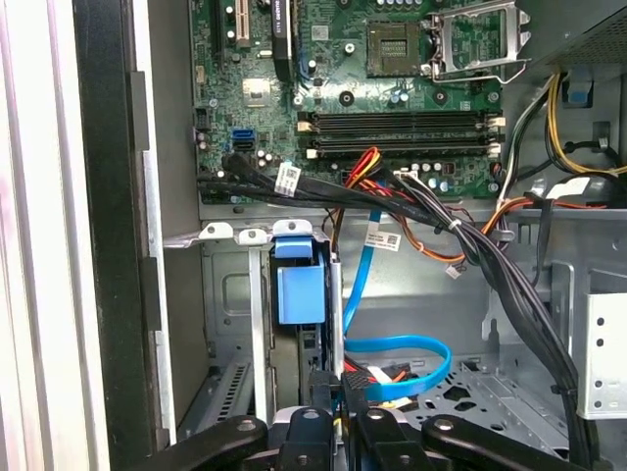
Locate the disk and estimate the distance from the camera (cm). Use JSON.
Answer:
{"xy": [299, 295], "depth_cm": 17.8}

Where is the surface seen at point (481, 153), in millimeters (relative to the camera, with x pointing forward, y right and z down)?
(310, 136, -69)

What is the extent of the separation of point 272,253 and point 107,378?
8.7 centimetres

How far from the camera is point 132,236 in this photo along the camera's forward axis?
157 millimetres

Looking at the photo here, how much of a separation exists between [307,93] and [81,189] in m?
0.20

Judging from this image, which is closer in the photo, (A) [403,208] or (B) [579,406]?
(B) [579,406]

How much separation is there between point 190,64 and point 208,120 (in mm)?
48

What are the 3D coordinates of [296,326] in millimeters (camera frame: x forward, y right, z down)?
(183, -7, 41)

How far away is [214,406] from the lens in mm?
254

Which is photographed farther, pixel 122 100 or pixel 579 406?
pixel 579 406

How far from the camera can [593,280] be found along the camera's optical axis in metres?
0.22

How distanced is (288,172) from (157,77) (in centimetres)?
9.1

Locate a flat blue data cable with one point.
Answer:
(419, 342)

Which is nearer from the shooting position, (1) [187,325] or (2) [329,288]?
(2) [329,288]

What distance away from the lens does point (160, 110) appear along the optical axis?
0.23 meters

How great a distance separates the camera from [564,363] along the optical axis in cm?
21.0

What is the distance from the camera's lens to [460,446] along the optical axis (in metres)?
0.10

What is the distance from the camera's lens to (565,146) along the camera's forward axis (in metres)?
0.32

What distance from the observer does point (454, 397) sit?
290 mm
